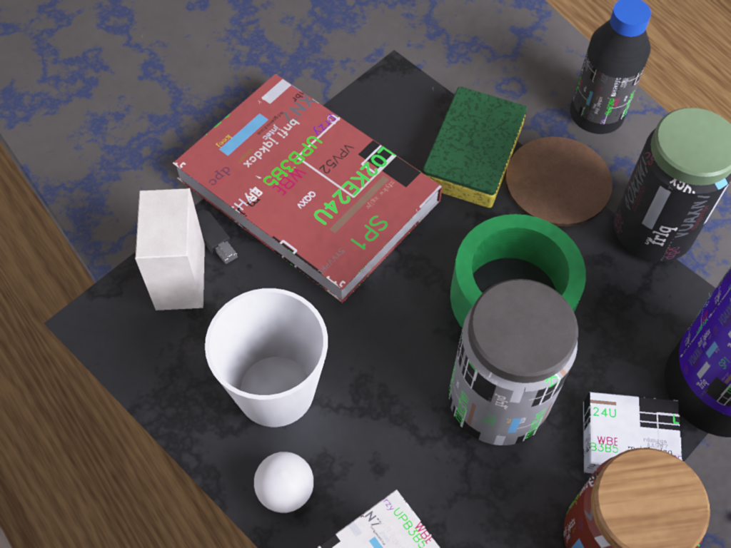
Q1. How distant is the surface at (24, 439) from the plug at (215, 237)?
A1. The distance is about 1017 millimeters.

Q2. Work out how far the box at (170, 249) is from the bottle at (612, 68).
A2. Somewhere around 391 millimeters.

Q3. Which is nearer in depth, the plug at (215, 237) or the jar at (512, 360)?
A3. the jar

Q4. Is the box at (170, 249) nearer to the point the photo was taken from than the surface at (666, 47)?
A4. yes

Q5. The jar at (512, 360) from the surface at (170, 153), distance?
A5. I get 395 millimeters.

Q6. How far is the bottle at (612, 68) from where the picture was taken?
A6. It's roughly 802 millimeters from the lens.

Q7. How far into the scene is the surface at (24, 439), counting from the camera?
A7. Its depth is about 1656 millimeters.

